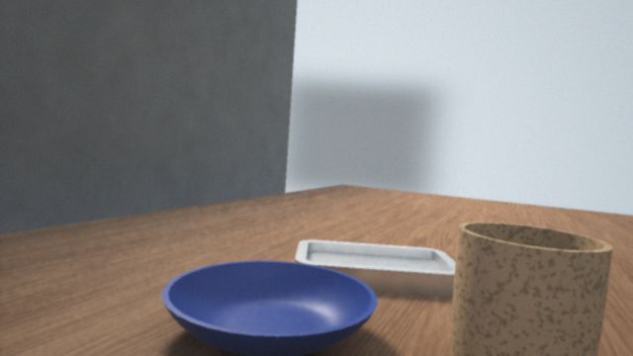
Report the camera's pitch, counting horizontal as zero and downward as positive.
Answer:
4°
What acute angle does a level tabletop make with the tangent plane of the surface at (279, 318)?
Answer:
0°
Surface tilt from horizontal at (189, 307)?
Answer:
41°
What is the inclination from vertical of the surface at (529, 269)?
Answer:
0°
